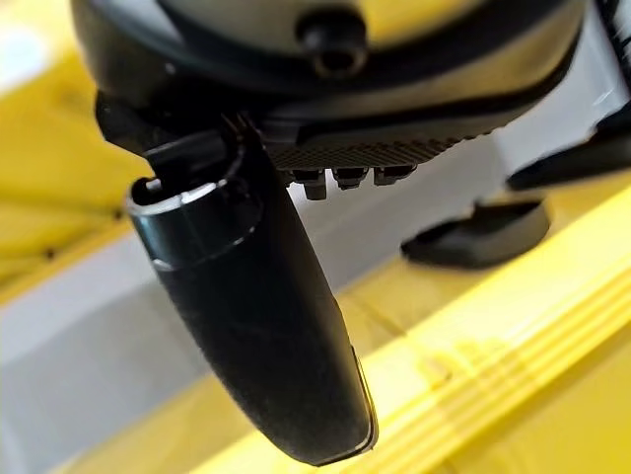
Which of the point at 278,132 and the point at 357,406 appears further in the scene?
the point at 357,406

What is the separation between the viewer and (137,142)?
59 millimetres

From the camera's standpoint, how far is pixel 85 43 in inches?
2.08

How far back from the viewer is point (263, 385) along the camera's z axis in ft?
0.234

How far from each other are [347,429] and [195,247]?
65 mm

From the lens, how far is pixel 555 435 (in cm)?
22.6

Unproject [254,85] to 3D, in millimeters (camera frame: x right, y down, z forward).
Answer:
(-10, -27, 49)

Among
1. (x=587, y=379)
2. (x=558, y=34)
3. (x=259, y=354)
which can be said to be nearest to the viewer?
(x=558, y=34)

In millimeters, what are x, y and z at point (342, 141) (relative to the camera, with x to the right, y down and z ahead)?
(6, -22, 62)

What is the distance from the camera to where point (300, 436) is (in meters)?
0.081

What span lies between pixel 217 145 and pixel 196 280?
26mm

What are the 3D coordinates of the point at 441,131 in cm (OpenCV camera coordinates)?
(2.5, -2.3, 6.0)

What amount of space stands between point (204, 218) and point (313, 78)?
0.101 feet

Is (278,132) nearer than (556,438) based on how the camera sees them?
Yes

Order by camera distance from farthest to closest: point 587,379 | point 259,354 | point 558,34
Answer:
point 587,379, point 259,354, point 558,34

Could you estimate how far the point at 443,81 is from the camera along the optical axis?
48mm

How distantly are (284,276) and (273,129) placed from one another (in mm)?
30

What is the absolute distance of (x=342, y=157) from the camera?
0.072 meters

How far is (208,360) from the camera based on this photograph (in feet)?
0.234

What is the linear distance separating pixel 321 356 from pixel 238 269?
0.031 metres

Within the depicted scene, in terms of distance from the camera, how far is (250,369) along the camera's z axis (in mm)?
69

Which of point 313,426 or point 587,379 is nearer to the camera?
point 313,426
